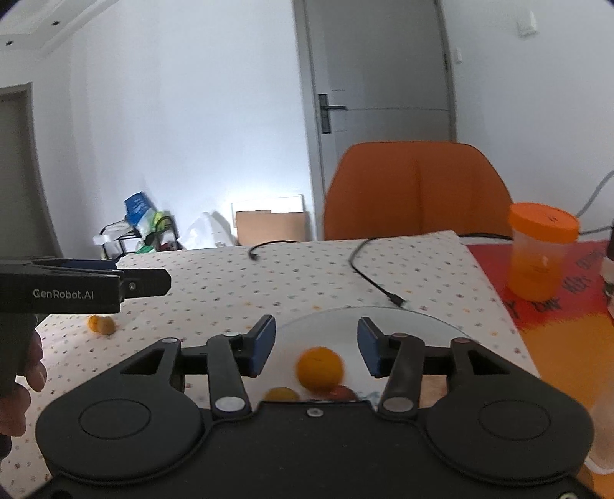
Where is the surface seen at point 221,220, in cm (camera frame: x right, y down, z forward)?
(-61.1, -22.0, 180.0)

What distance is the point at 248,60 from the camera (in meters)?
1.389

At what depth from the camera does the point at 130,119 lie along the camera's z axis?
1.567m

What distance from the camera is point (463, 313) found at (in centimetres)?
28.8

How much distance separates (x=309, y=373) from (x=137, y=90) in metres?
2.164

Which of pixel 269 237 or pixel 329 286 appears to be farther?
pixel 269 237

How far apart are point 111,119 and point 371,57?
6.133ft

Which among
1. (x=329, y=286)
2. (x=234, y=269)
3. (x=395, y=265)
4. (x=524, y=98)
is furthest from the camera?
(x=524, y=98)

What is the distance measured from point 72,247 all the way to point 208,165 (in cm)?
183.7

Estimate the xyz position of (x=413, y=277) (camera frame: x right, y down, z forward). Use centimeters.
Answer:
(13.2, 3.2, 36.9)

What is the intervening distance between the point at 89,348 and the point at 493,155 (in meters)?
1.468

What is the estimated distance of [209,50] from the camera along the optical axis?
136.2 cm

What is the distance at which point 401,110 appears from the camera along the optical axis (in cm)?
142.9

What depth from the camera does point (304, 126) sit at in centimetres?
154.1

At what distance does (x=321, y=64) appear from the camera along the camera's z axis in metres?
1.358

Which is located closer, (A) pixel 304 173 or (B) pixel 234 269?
(B) pixel 234 269

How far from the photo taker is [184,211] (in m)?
1.824

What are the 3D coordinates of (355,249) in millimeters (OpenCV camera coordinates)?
(65, -7, 460)

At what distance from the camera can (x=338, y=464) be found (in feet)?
0.132

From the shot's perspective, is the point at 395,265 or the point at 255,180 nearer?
the point at 395,265

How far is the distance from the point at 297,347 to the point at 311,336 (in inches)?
0.69

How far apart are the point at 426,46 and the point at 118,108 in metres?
2.110

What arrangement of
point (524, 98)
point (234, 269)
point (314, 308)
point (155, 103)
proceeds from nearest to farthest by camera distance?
point (314, 308) → point (234, 269) → point (524, 98) → point (155, 103)
